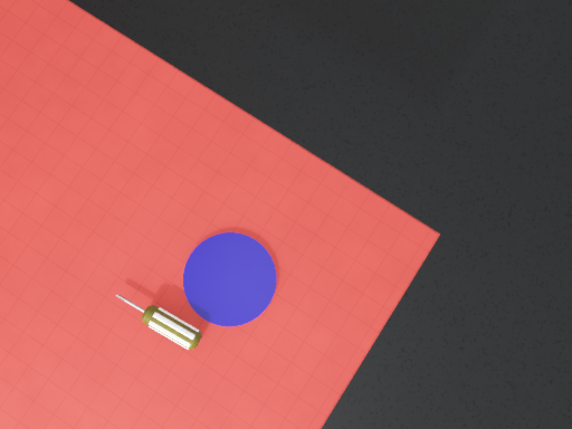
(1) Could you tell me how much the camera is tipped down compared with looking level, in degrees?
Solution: 83 deg
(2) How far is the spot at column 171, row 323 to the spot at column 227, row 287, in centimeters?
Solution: 6.3 cm
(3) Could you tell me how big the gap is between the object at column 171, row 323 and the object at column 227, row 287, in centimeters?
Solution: 1.2 cm
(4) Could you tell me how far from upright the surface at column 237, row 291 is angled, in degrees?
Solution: 90 deg
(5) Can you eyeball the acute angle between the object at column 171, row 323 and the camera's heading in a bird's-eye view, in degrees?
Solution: 59 deg
